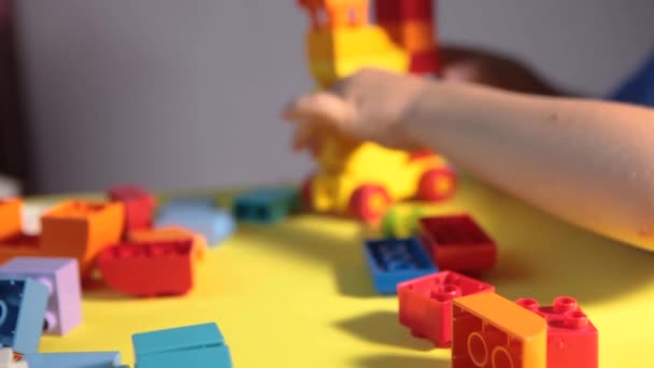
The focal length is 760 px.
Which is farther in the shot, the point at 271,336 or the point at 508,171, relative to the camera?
the point at 508,171

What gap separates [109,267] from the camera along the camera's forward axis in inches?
21.9

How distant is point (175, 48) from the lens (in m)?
1.22

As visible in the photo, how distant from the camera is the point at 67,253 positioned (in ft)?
1.90

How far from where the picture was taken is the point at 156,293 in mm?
558

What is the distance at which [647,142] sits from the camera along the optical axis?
1.55ft

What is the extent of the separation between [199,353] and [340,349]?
9 centimetres

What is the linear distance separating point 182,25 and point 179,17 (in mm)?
13

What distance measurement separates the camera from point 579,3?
104 centimetres

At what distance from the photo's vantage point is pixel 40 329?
47cm

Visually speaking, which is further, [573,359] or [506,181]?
[506,181]

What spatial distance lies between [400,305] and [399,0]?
15.1 inches

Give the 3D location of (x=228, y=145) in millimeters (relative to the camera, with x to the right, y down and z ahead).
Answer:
(-162, -63, 1255)

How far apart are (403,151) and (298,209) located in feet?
0.54

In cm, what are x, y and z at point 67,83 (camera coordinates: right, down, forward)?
(-43, -17, 127)

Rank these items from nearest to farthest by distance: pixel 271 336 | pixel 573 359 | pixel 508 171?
pixel 573 359, pixel 271 336, pixel 508 171

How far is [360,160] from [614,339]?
1.18 feet

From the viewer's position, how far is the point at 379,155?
0.77 meters

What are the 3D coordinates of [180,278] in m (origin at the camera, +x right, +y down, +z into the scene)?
(-0.11, 0.07, 0.55)

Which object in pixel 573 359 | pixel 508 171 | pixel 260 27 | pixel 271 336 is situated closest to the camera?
pixel 573 359

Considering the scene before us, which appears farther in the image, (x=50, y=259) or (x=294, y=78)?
(x=294, y=78)

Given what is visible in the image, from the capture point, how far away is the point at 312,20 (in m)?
0.74

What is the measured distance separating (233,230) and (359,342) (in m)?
0.29
